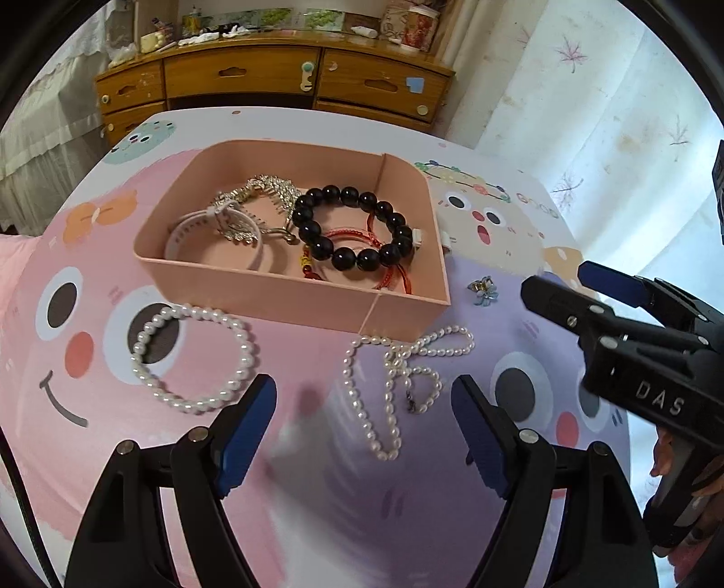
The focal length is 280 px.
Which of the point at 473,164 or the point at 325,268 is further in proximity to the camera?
the point at 473,164

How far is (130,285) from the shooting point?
5.84 inches

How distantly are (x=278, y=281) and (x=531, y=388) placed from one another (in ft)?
0.61

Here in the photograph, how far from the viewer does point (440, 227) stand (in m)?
0.23

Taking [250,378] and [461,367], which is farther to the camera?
[461,367]

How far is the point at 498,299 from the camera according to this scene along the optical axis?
207 mm

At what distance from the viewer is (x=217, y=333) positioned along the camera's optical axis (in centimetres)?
14.9

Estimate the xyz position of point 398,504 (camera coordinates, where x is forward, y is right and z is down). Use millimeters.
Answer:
(122, 20, 106)

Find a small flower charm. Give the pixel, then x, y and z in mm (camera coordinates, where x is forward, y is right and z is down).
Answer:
(484, 290), at (192, 92, -12)

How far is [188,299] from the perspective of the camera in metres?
0.14

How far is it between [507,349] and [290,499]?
174mm

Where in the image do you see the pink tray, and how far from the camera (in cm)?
(290, 290), 13.0 cm

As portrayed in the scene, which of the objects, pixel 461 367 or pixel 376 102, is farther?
pixel 376 102

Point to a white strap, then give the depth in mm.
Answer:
(213, 235), 174 mm

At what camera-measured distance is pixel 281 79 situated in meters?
0.54

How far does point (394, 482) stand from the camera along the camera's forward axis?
12.8 cm

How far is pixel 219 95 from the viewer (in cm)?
56.0

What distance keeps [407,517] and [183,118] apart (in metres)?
0.50

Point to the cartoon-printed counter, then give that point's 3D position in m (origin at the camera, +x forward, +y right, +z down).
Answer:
[317, 498], at (0.117, -0.022, 0.098)

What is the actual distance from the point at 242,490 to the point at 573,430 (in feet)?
0.79

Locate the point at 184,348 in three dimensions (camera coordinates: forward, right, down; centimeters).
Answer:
(14.0, -10.4, 2.5)

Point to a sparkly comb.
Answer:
[267, 190]

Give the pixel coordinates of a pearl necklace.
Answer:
(389, 376)
